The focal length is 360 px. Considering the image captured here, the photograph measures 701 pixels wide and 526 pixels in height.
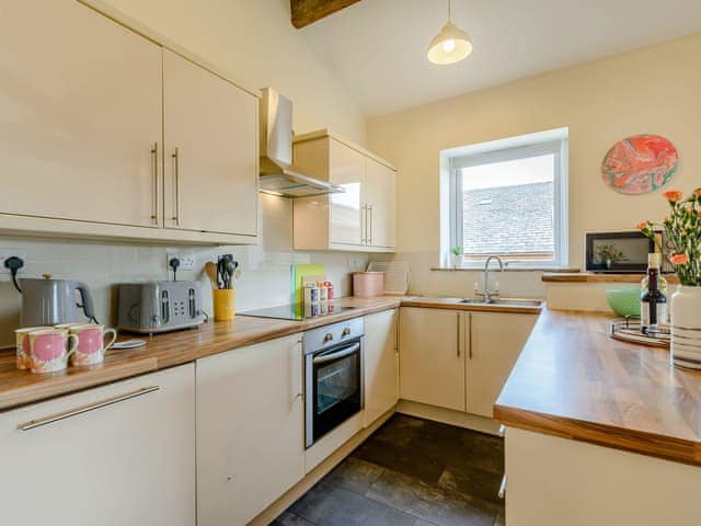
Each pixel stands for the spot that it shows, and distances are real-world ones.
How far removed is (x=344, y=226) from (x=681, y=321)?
192 centimetres

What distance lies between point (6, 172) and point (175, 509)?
1.16 metres

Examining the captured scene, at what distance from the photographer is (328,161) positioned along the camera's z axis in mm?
2385

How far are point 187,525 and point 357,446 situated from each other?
1.24m

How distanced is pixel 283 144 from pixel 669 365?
1.90 m

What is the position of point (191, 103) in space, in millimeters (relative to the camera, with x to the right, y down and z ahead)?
(-672, -672, 1516)

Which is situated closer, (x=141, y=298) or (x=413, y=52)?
(x=141, y=298)

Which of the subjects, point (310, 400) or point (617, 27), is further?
point (617, 27)

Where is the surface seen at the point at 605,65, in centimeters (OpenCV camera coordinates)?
(180, -140, 254)

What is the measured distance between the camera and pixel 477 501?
5.74 feet

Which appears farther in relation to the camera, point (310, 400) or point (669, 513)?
point (310, 400)

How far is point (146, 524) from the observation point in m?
1.11

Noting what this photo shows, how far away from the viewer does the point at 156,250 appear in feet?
5.64

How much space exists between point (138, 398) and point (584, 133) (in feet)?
10.2

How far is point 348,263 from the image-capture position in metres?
3.21

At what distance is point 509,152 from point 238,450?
297 centimetres

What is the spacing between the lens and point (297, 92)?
103 inches

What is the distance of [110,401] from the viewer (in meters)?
1.01

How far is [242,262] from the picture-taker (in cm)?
216

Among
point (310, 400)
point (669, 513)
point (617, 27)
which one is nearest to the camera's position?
point (669, 513)

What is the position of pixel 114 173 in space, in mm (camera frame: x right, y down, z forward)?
(-838, -317, 1275)

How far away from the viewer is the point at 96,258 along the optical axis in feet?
4.91

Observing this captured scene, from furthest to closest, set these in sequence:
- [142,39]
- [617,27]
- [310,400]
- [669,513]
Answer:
1. [617,27]
2. [310,400]
3. [142,39]
4. [669,513]
